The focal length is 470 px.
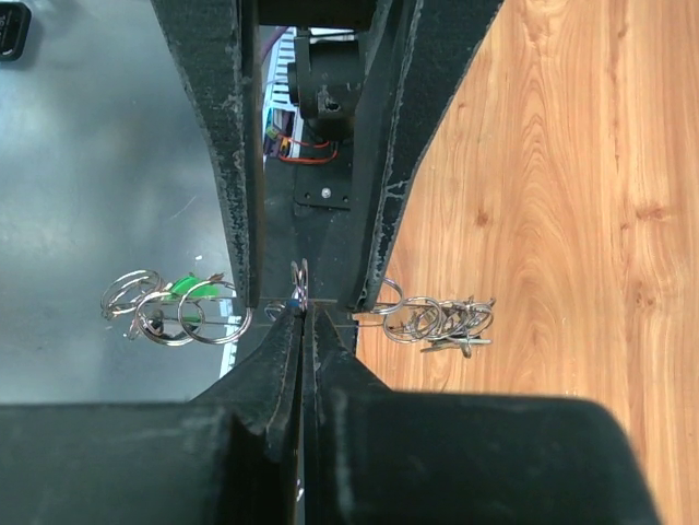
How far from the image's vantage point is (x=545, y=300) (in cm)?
48.3

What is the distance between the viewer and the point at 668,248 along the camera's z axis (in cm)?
49.6

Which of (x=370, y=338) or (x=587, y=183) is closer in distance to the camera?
(x=370, y=338)

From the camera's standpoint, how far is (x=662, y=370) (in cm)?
47.1

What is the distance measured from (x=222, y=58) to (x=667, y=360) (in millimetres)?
525

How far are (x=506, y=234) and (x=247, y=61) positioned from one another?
0.453m

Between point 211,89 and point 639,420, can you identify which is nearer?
point 211,89

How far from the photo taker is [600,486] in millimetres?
32

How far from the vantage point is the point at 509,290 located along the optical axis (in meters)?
0.485

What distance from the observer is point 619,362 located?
47.2 centimetres

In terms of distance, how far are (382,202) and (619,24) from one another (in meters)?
0.597

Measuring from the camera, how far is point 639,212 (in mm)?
504

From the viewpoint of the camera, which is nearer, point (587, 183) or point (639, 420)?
point (639, 420)

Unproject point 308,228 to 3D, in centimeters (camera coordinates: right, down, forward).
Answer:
(-4.4, -3.6, 49.1)

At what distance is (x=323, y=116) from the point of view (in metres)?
0.402

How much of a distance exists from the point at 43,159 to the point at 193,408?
599 millimetres

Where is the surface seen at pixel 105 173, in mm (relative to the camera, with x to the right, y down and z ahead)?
(-276, -101, 503)
